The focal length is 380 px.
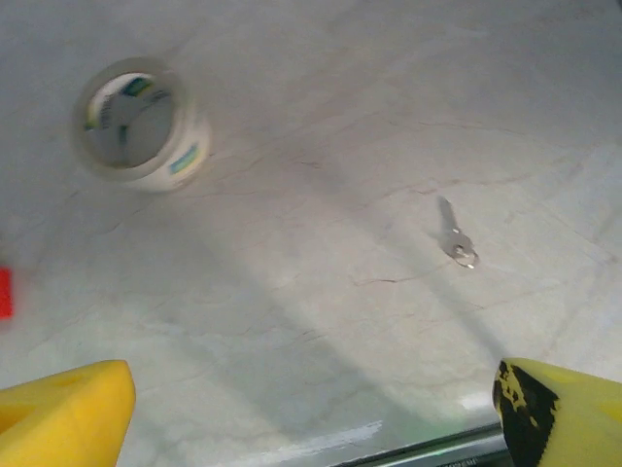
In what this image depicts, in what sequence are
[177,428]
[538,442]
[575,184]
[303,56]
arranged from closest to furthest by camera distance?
[538,442] → [575,184] → [177,428] → [303,56]

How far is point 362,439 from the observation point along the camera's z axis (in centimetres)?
28.1

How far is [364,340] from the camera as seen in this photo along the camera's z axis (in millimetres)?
290

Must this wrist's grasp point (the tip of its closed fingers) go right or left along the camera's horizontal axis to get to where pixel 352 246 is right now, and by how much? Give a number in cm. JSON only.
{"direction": "right", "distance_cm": 3.4}

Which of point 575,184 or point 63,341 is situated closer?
point 575,184

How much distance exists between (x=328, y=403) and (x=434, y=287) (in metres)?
0.12

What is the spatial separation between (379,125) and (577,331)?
209 millimetres

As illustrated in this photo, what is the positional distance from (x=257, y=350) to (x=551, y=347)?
0.22m

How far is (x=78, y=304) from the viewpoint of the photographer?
0.34 metres

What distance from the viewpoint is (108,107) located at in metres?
0.32

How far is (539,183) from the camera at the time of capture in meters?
0.28

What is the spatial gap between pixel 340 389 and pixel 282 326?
2.56 inches

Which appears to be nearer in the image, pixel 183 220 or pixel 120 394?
pixel 120 394

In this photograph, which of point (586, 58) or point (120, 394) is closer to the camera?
point (120, 394)

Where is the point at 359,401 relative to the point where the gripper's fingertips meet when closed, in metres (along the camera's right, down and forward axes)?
(0.038, 0.090, 0.193)

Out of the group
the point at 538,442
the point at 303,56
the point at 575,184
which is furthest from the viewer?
the point at 303,56

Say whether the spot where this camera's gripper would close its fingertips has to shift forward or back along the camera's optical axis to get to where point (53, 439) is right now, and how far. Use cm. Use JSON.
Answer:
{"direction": "back", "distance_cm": 2.5}

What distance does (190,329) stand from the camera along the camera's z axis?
1.031 feet

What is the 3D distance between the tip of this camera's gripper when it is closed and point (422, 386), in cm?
21.8

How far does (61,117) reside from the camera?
1.189 feet

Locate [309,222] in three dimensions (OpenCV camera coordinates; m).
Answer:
(0.002, -0.010, 0.309)

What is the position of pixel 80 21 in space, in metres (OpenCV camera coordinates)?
(-0.223, -0.210, 0.373)

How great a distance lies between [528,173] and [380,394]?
19.9cm

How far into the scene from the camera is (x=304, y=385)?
29.3cm

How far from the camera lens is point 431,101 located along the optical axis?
0.30 m

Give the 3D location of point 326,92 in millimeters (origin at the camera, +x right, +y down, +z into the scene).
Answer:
(16, -119, 320)

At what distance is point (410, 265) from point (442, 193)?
0.06m
